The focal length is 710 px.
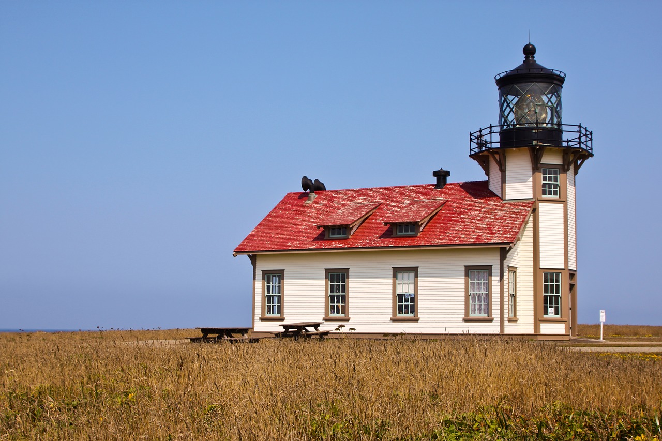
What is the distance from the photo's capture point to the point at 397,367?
36.8 feet

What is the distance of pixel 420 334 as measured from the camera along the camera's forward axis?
23.4 metres

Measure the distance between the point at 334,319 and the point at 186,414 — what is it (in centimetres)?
1657

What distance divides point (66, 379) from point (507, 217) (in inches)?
630

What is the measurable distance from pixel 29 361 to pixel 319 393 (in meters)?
7.05

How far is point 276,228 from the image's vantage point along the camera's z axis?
2739 cm

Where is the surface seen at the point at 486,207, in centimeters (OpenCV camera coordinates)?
(540, -47, 2459)

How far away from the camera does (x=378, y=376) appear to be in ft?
34.1

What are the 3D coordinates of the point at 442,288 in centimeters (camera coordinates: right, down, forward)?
(370, 225, 2344)

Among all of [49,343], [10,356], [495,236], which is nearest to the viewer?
[10,356]

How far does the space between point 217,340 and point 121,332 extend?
11.1 meters

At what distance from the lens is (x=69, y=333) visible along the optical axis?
29641mm

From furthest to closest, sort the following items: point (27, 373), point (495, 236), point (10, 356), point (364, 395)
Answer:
1. point (495, 236)
2. point (10, 356)
3. point (27, 373)
4. point (364, 395)

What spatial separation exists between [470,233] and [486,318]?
277 cm

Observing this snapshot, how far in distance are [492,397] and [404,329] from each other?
48.0 ft

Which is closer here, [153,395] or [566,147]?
[153,395]

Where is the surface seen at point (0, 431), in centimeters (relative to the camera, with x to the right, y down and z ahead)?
(-404, 258, 866)

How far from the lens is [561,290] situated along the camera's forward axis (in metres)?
23.9

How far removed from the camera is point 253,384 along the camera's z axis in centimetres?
985

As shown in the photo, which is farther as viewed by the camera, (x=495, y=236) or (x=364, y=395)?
(x=495, y=236)

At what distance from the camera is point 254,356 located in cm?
1294

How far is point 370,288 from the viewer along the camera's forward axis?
24.6 metres

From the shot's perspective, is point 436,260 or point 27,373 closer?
point 27,373
